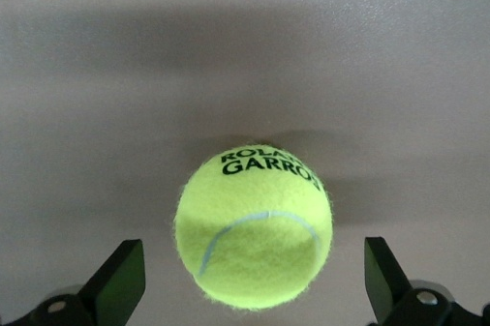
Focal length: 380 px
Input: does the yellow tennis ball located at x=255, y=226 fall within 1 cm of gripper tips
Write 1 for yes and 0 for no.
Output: 0
